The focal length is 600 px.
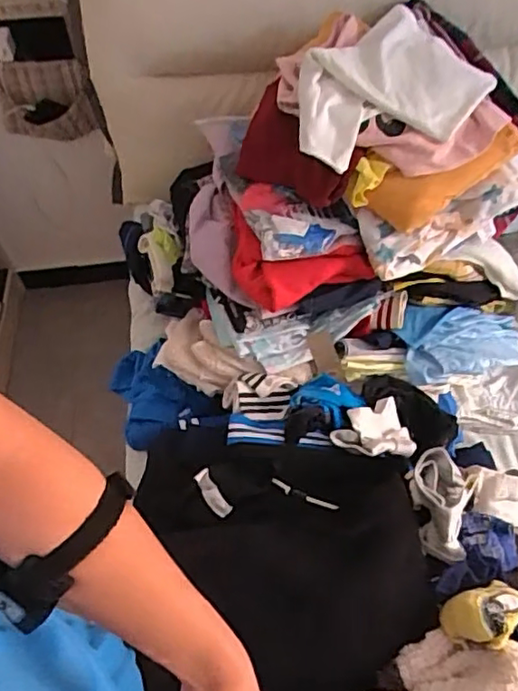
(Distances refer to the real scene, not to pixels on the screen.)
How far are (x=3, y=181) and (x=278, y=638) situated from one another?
1422mm

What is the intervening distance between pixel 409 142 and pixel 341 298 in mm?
245

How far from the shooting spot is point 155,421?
1.018 meters

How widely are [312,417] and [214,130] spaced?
562 millimetres

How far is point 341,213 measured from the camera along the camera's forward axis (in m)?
0.968

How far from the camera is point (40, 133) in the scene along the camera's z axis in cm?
151.9

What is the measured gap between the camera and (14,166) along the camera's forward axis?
1.604 meters

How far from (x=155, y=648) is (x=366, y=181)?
66.8cm

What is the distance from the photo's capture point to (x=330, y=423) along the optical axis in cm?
89.9

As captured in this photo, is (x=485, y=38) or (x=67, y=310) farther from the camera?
(x=67, y=310)

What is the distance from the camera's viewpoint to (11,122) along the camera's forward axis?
58.90 inches

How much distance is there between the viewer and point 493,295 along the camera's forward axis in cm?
102.4

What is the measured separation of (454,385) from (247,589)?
0.517 meters

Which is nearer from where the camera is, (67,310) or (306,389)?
(306,389)

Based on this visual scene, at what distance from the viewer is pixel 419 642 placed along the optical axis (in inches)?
28.13

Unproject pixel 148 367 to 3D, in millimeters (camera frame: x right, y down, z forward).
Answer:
(-195, 40, 1071)

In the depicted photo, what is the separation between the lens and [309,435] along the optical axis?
0.882m

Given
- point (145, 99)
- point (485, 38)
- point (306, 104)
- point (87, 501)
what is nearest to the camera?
point (87, 501)

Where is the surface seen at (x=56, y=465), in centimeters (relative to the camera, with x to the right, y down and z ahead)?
(-13.1, 7.8, 39.0)

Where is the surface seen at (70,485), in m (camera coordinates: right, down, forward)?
(-0.123, 0.091, 0.392)

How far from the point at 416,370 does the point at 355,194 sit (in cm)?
29.0

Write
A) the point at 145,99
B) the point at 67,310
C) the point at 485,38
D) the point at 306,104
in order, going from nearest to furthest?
the point at 306,104 < the point at 485,38 < the point at 145,99 < the point at 67,310

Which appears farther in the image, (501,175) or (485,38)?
(485,38)
